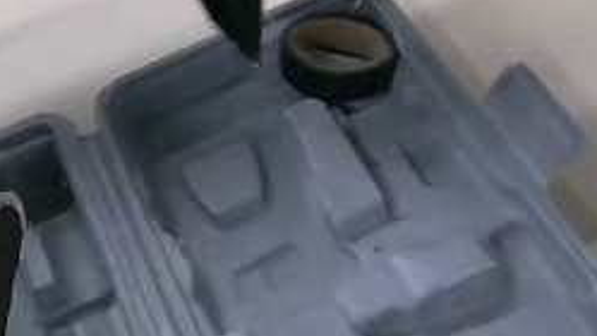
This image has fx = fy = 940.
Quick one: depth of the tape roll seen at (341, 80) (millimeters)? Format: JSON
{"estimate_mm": 341}

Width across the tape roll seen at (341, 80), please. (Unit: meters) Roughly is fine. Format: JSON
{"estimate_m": 0.05}

